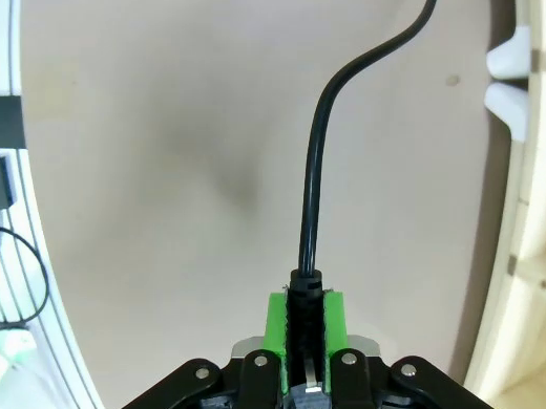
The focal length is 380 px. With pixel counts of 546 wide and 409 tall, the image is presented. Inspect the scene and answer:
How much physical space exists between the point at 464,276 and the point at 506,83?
8.04 inches

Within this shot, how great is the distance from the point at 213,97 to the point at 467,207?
25.6 centimetres

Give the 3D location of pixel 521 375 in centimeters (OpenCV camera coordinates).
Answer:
(29.8, 20.9, 35.9)

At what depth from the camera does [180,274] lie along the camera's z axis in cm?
29.8

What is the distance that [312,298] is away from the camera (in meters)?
0.13

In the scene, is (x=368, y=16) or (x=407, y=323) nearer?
(x=368, y=16)

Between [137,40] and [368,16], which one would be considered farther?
[368,16]

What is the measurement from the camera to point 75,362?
454 mm

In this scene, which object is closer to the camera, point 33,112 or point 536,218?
point 33,112

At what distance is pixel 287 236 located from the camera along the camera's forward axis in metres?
0.31

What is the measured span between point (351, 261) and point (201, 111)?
0.18 metres

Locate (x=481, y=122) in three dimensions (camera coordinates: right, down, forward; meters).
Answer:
(0.192, -0.078, 0.312)

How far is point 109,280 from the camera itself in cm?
28.7

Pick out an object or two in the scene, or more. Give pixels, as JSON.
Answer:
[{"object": "cable", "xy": [313, 186]}]

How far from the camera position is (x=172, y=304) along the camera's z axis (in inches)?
12.02

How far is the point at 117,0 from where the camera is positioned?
0.743 ft

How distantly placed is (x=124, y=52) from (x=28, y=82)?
76 mm

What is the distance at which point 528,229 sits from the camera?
281mm
